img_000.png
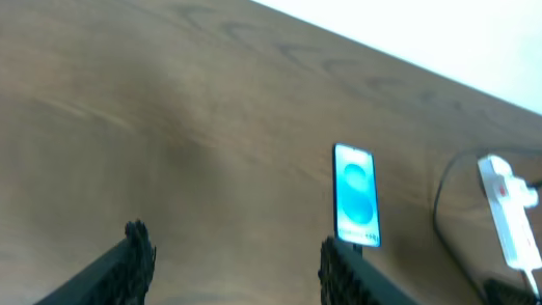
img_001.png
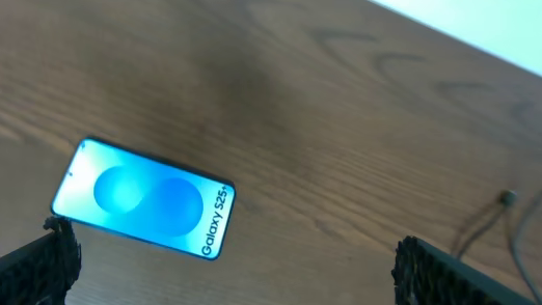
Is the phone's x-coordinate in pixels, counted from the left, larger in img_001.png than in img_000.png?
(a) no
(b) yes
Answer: (a) no
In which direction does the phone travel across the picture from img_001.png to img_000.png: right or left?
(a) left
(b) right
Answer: (b) right
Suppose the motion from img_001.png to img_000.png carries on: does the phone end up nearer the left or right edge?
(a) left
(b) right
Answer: (b) right
